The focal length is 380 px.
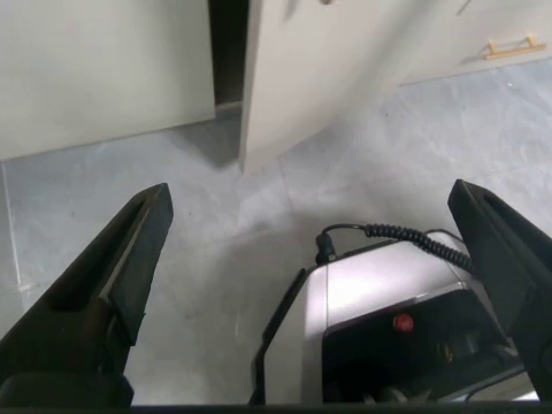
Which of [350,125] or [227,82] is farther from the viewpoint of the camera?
[350,125]

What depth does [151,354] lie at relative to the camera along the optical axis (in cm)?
72.5

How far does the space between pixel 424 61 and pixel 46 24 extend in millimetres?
644

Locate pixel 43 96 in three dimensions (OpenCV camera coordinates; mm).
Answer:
(-323, -153, 522)

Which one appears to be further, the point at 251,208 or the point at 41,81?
the point at 251,208

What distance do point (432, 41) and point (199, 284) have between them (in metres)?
0.641

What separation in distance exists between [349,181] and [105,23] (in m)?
0.584

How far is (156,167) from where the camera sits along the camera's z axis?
807 mm

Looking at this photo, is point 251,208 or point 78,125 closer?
point 78,125

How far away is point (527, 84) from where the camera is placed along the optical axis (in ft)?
3.246

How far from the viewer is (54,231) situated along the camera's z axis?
75.0 centimetres

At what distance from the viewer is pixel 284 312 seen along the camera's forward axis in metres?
0.560

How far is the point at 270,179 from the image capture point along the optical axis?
33.02 inches

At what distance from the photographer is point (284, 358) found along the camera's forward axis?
0.533 m

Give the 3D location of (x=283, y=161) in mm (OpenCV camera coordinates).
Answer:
(14, -103, 856)

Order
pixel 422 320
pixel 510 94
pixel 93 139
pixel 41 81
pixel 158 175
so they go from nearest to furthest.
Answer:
pixel 41 81, pixel 422 320, pixel 93 139, pixel 158 175, pixel 510 94

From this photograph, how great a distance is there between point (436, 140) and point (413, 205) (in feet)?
0.593

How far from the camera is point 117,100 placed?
1.918ft

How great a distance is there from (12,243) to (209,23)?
583 mm

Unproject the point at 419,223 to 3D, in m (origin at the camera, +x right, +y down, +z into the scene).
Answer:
(0.329, 0.039, 0.863)

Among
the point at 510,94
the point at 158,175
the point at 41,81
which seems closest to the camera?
the point at 41,81

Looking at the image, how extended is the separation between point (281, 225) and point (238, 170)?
15.4 cm

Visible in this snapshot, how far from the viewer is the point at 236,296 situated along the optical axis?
771 mm
